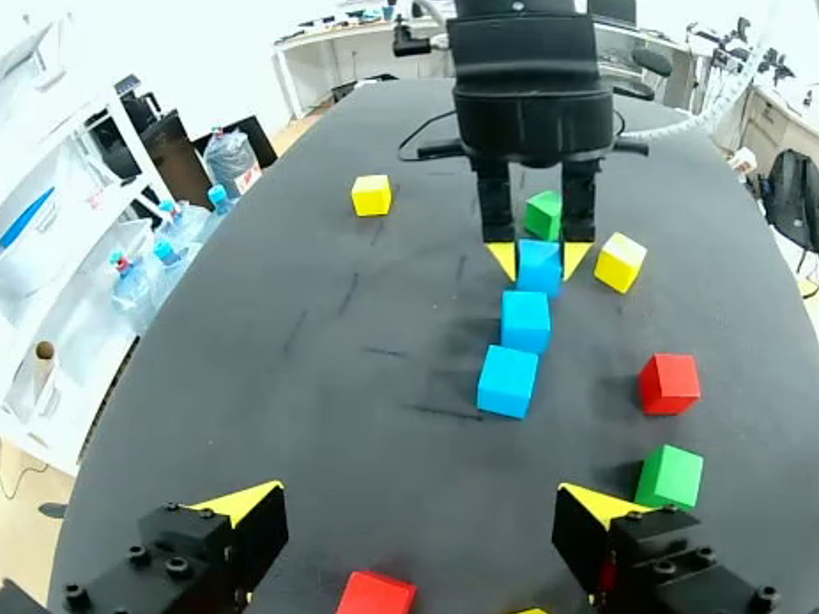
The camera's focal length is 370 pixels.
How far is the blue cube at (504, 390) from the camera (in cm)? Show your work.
Real size: about 3.7 cm
Edge pixels: (499, 412), (515, 350)
Apparent size = sqrt((515 - 499)^2 + (412 - 350)^2) = 64 px
Distance = focal length * real size / apparent size = 370 * 3.7 / 64 = 21.4 cm
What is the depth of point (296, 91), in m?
2.382
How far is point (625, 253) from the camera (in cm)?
24.5
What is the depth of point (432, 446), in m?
0.219
